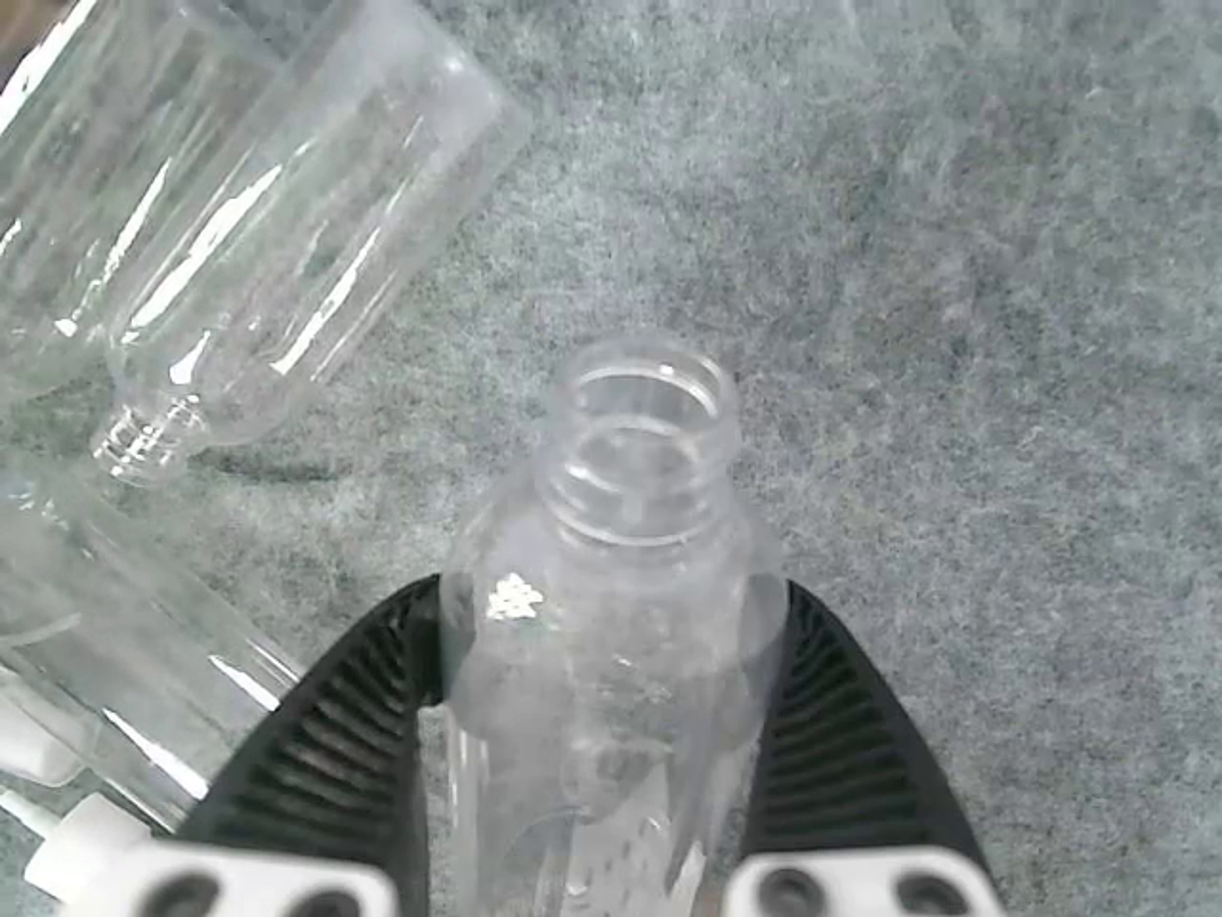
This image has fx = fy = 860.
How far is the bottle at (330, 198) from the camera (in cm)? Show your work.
True size ~ 12.6 cm
Endpoints: (111, 473), (453, 45)
Apparent size = sqrt((453 - 111)**2 + (473 - 45)**2) = 548 px
Distance from the camera = focal length * true size / apparent size = 860 * 12.6 / 548 = 19.8 cm
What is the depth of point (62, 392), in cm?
20.2
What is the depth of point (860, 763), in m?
0.093
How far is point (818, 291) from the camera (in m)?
0.193
